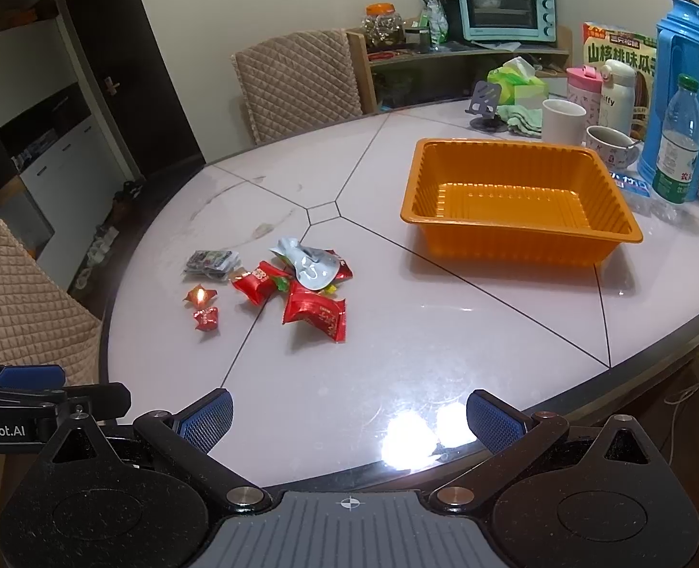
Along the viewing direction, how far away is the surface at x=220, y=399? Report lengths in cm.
11.3 cm
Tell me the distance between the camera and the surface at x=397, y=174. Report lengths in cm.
56.6 cm
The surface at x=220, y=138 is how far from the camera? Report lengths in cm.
150.9 cm
